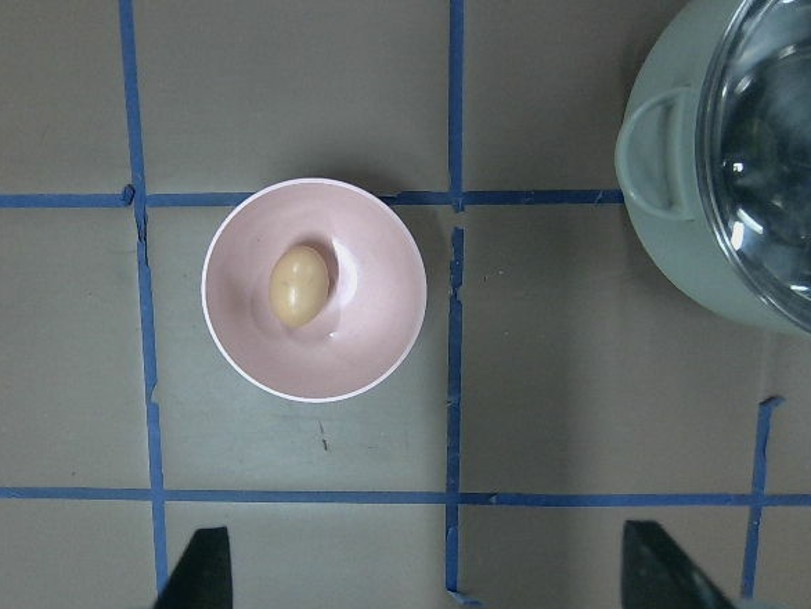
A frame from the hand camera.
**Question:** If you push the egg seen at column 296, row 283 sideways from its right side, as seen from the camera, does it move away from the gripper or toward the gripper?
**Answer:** Away from the gripper

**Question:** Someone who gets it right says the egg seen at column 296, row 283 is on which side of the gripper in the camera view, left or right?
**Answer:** Left

